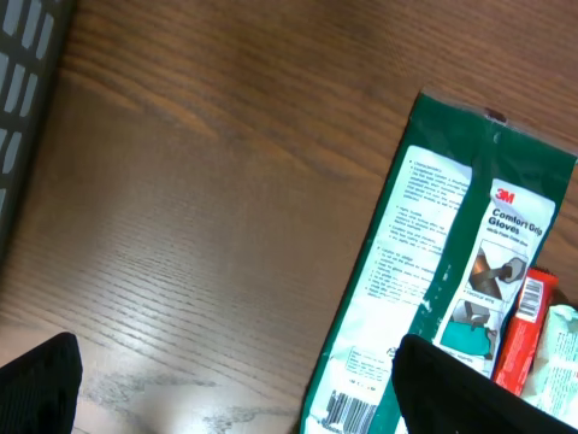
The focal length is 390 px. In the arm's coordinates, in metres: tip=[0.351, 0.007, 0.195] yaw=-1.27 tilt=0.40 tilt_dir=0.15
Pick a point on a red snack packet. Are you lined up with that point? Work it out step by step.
Red snack packet: at (526, 323)
Spot straight below the gripper: (216, 244)
Offset right in the picture ≈ 0.242 m
Offset up in the picture ≈ -0.060 m
Picture right, in the arm's axes = (cos(yaw), sin(yaw)) = (cos(-1.27), sin(-1.27)) = (0.296, -0.955)
Picture up, in the arm's axes = (-sin(yaw), cos(yaw)) = (0.955, 0.296)
Move = offset right × picture right + offset up × picture up = 0.242 × (0.296, -0.955) + (-0.060) × (0.955, 0.296) = (0.014, -0.249) m
Goal = tip + move = (0.351, 0.007) + (0.014, -0.249) = (0.365, -0.242) m
Distance to move = √(0.014² + (-0.249)²) = 0.249 m
Lined up (within 0.02 m)? 0.249 ≥ 0.02, so no
